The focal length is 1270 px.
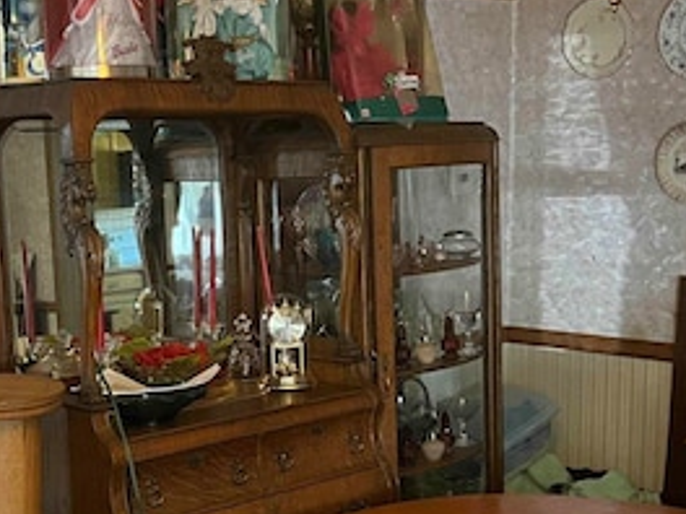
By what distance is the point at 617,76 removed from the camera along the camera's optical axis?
397cm

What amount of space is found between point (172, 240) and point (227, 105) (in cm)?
53

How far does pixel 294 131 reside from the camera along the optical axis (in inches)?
122

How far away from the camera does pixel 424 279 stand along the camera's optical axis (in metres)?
3.30

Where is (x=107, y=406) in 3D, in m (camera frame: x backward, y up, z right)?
(-2.43, -0.29, -0.46)

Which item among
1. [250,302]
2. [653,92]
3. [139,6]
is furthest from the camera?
[653,92]

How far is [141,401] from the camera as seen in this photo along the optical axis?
2486 mm

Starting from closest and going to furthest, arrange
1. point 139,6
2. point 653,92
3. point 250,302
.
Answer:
point 139,6 < point 250,302 < point 653,92

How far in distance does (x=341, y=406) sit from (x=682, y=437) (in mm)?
1399

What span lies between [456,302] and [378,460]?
610 millimetres

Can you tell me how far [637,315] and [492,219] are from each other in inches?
32.0

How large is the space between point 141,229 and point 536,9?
1700 mm

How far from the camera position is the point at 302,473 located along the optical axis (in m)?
2.78

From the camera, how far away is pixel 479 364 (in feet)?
11.3

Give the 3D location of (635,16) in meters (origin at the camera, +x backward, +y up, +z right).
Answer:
(-3.93, 0.71, 0.86)

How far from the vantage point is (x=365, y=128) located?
3054mm

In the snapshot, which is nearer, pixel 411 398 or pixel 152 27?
pixel 152 27

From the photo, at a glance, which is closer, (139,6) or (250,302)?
(139,6)

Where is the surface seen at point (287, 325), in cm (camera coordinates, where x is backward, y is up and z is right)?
(-289, -16, -13)

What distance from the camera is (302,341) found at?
2.93 m

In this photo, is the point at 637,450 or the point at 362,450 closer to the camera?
the point at 362,450

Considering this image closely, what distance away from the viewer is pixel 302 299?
318 cm

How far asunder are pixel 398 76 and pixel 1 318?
3.72ft
